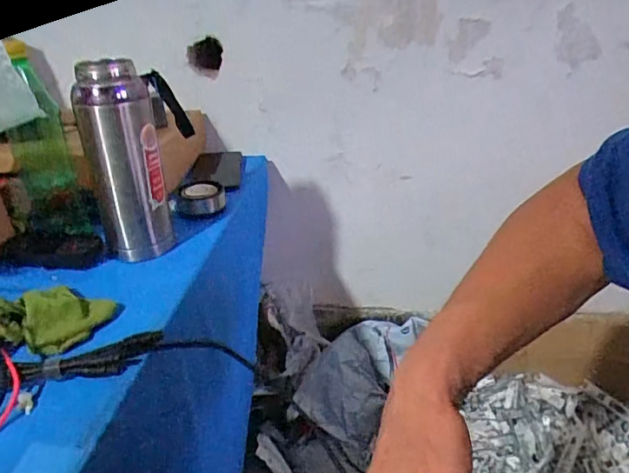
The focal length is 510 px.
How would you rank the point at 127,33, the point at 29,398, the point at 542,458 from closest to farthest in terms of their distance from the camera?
the point at 29,398 → the point at 542,458 → the point at 127,33

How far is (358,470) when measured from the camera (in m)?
0.95

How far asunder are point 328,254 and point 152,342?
0.59 m

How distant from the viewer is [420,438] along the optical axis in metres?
0.29

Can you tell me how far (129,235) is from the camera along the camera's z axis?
0.59m

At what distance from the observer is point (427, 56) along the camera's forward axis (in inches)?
30.76

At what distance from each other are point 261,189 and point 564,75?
530 mm

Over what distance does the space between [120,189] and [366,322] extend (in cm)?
60.6

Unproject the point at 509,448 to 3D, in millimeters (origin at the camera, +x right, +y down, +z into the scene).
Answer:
(334, 362, 869)

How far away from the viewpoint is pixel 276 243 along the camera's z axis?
99.1 cm

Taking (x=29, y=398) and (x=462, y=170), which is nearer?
(x=29, y=398)

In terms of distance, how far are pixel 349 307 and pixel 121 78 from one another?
0.67 meters

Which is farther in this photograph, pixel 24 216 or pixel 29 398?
pixel 24 216

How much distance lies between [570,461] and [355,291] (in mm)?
478

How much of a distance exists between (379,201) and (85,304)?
1.925 ft

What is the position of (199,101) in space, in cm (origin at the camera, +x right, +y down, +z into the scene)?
(-25.6, -30.0, 112.7)

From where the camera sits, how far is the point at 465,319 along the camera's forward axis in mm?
335

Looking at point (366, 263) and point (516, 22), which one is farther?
point (366, 263)

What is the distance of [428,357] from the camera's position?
31.9cm

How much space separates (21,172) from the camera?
62.3 centimetres

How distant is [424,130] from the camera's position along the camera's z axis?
2.860ft

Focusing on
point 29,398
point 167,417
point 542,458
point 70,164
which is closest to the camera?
point 29,398

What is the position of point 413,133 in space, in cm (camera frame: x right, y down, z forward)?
(17.3, -18.0, 88.9)
